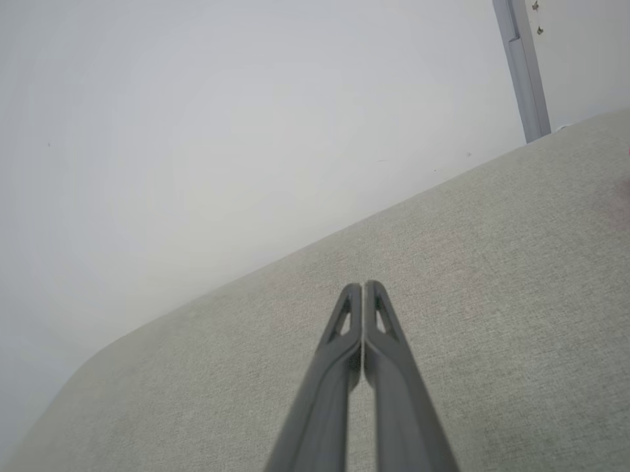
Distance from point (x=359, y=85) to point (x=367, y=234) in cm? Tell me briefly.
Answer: Estimated: 28.8 centimeters.
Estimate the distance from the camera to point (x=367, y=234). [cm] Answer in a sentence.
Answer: It's about 39.3 centimeters away.
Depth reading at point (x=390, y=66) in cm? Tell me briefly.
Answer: Around 51.7 centimeters.
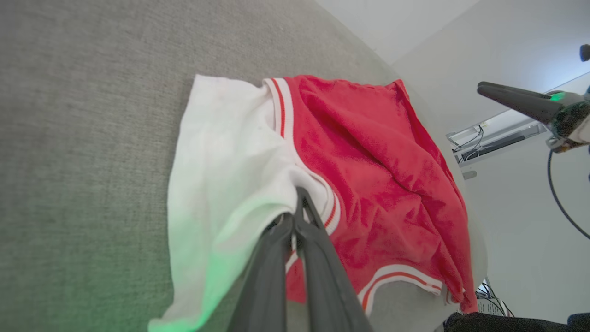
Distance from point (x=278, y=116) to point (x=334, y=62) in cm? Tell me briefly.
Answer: Estimated: 15.1 centimeters.
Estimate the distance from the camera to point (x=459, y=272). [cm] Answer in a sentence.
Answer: It's about 24.7 centimeters away.
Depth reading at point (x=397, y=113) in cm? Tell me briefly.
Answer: Around 31.2 centimeters.
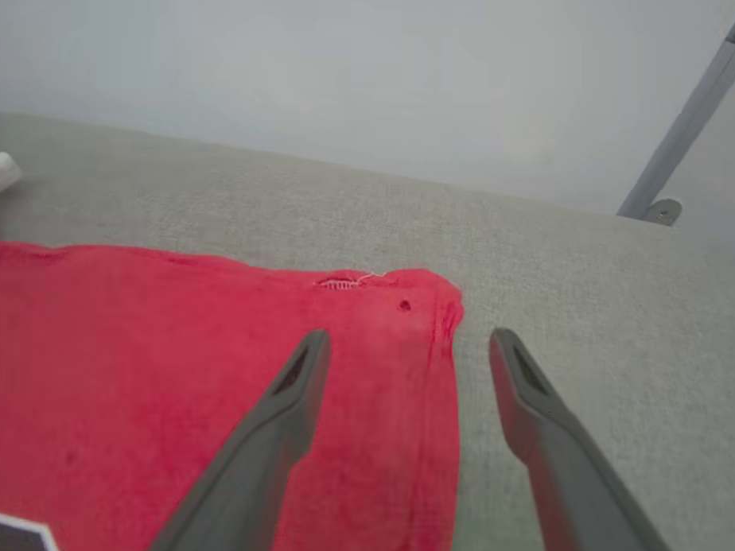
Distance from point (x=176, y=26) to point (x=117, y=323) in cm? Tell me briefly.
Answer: Estimated: 37.3 centimeters.
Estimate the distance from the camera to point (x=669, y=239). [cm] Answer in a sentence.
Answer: It's about 27.1 centimeters away.
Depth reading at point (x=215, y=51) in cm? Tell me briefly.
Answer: Around 44.3 centimeters.
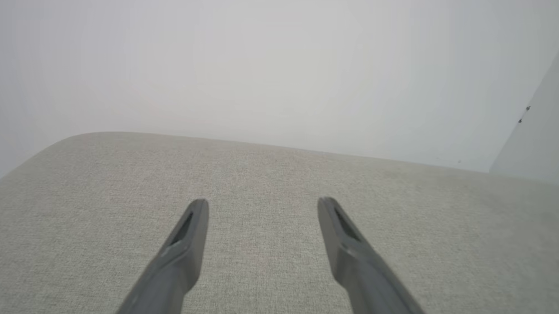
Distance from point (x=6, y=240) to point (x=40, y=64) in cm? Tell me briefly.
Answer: Estimated: 50.0 centimeters.
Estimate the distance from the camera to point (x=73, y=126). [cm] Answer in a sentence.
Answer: It's about 63.7 centimeters away.
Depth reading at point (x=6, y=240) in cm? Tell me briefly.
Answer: Around 24.2 centimeters.
